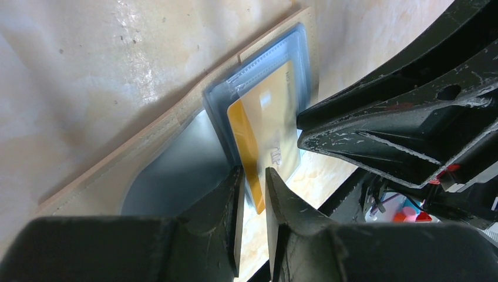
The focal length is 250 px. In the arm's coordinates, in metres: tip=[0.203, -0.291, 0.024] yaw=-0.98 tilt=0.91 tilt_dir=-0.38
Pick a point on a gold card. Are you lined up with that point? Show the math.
Gold card: pixel (262, 113)
Spot straight below the gripper: (251, 173)
Gap right in the image ≈ 0.007 m
Gap up in the image ≈ 0.036 m
Image right, in the arm's axes = (cos(yaw), sin(yaw)) = (cos(-0.98), sin(-0.98)) = (0.557, -0.830)
Image up, in the arm's axes = (-sin(yaw), cos(yaw)) = (0.830, 0.557)
Move = gap right · image right + gap up · image up = 0.007 · (0.557, -0.830) + 0.036 · (0.830, 0.557) = (0.034, 0.014) m
Goal = tip + move = (0.203, -0.291) + (0.034, 0.014) = (0.237, -0.277) m
Length of the move = √(0.034² + 0.014²) = 0.037 m
Lined up (within 0.02 m)? 0.037 ≥ 0.02, so no
